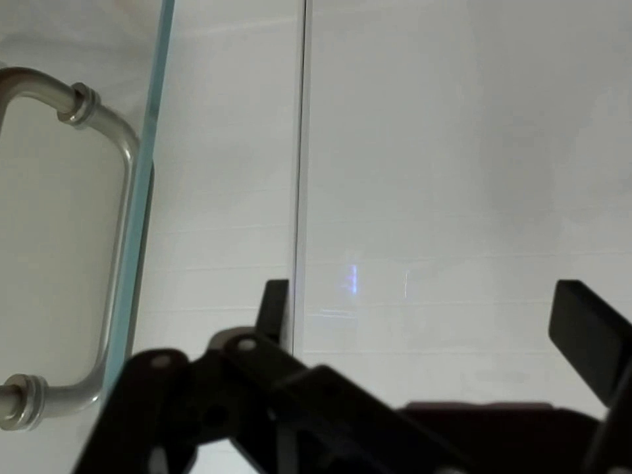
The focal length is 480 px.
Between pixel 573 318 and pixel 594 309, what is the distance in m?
0.012

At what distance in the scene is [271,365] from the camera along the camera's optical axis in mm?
107

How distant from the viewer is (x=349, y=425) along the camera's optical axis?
82 mm

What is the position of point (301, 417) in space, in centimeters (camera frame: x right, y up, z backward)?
(-0.3, -3.3, -8.8)

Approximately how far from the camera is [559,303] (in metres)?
0.153

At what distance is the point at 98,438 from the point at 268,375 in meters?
0.033

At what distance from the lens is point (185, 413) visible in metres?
0.109

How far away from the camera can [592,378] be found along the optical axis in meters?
0.133

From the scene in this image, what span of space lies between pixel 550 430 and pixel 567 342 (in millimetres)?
69

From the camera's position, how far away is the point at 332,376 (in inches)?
3.78

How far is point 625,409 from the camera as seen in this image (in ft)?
0.278

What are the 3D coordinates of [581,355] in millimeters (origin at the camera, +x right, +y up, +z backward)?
(78, -35, -140)

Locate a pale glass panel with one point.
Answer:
(471,164)

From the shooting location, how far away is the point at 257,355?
4.36 inches

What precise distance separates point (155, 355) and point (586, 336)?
11.7 centimetres
